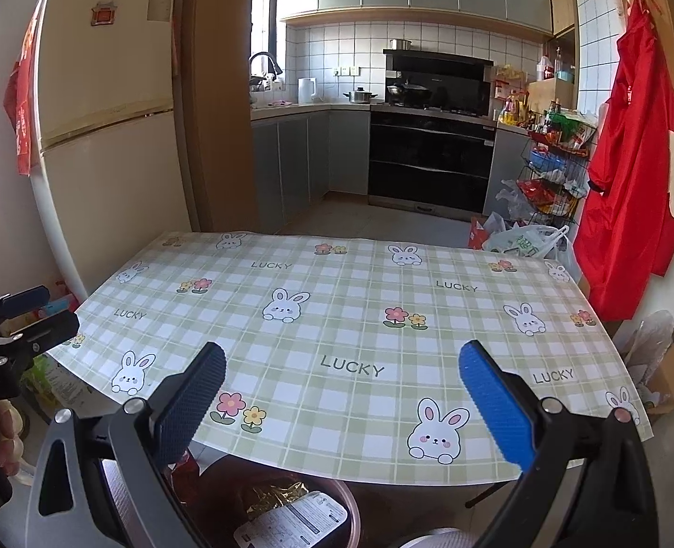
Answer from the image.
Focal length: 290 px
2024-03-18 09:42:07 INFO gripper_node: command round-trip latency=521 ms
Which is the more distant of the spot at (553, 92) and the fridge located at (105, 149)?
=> the spot at (553, 92)
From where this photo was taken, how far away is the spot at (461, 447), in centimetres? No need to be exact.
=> about 30 centimetres
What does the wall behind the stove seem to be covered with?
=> White tiles
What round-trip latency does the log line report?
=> 521 ms
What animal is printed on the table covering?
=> A white rabbit
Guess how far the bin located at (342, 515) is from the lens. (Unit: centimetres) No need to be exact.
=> about 32 centimetres
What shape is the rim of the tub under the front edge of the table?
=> Round
